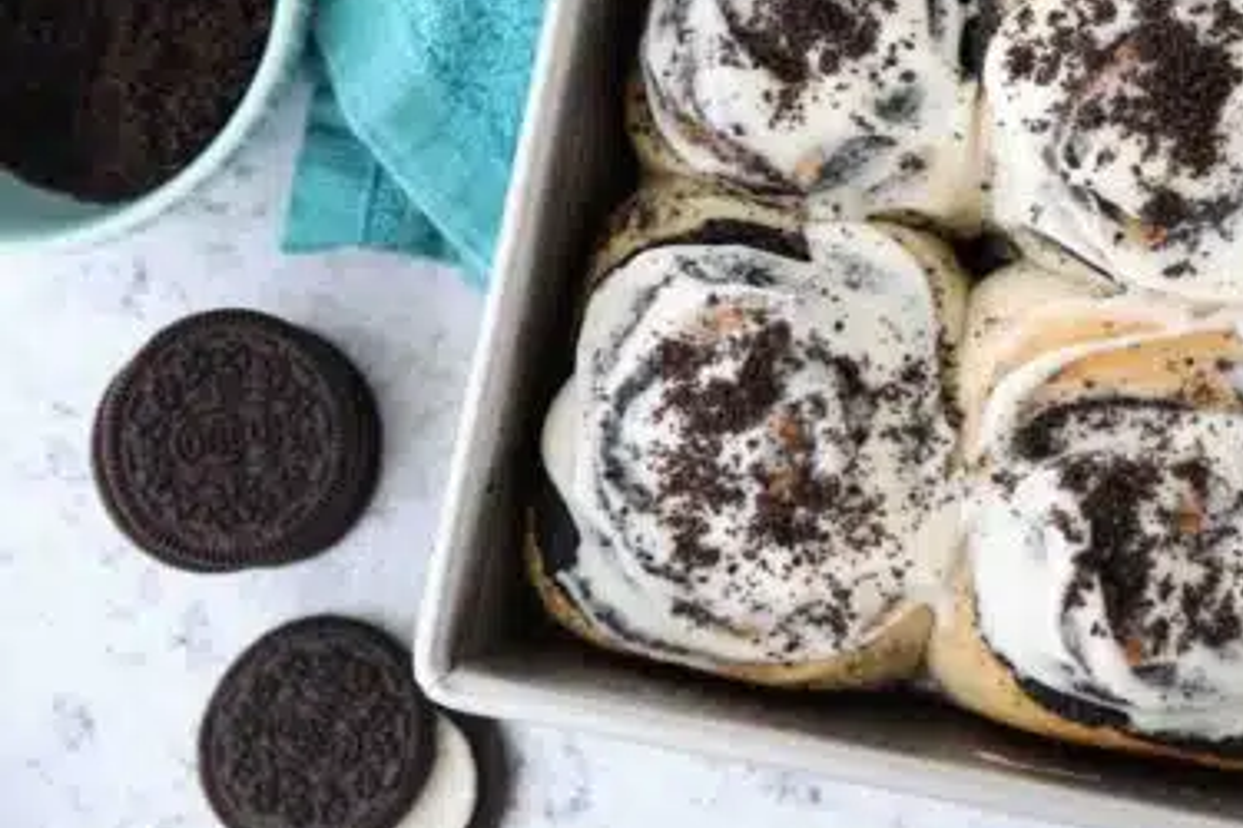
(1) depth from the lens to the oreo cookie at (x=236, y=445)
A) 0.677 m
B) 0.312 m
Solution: A
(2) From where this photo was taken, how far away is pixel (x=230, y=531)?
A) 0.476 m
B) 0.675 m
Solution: B
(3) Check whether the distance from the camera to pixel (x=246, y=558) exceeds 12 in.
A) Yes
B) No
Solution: A
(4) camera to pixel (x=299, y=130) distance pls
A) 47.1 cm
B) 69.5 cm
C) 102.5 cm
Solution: B
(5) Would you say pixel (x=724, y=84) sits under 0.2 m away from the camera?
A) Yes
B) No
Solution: B
